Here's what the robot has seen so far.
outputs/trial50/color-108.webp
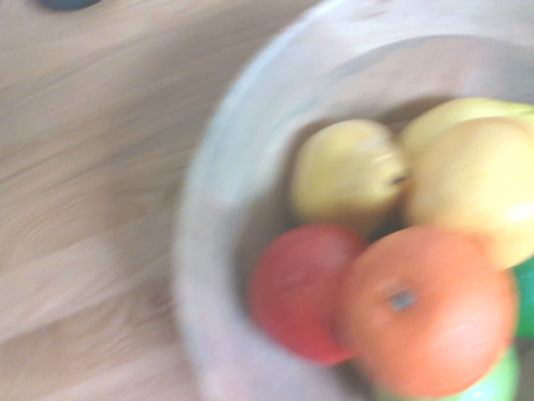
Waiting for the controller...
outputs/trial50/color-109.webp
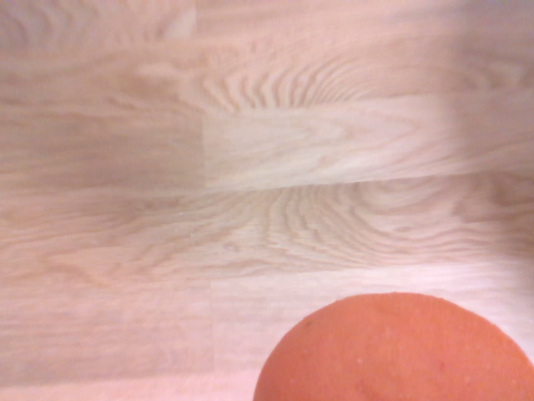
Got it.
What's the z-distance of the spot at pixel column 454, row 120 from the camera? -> It's about 31 cm away.
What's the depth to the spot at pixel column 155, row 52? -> 33 cm.
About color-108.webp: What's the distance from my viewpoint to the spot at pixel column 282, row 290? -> It's 27 cm away.
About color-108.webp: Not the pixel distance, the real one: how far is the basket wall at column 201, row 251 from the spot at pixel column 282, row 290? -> 6 cm or so.
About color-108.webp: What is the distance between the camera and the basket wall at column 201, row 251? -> 29 cm from the camera.
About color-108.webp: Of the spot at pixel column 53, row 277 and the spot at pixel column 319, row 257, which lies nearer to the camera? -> Pretty sure it's the spot at pixel column 319, row 257.
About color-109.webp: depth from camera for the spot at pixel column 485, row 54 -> 32 cm from the camera.
